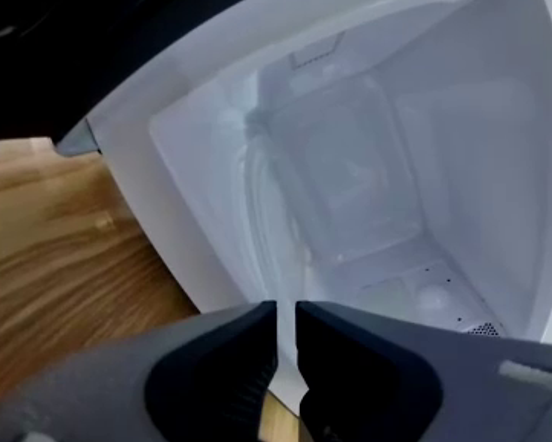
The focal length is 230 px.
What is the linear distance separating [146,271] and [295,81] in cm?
27.5

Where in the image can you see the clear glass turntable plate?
[317, 162]

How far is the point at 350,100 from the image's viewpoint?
0.30 metres

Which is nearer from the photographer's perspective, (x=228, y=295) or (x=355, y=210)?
(x=228, y=295)

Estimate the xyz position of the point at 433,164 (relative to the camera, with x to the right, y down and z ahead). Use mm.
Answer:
(216, -73, 270)

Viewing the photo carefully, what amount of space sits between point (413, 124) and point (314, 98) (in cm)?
15.1

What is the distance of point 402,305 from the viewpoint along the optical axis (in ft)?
0.94

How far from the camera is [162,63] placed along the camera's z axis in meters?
0.07

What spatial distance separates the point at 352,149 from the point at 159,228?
317 millimetres

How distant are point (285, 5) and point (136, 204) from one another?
103 mm

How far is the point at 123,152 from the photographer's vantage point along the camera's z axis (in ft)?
0.29

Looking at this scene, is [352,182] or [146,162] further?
[352,182]

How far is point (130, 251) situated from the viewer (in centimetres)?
11.6

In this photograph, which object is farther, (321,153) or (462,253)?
(321,153)

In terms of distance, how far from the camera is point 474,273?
9.24 inches

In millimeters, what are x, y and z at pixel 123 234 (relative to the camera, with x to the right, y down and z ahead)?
(-83, 9, 114)

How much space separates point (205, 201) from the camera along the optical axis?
98mm

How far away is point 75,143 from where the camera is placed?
0.08 m
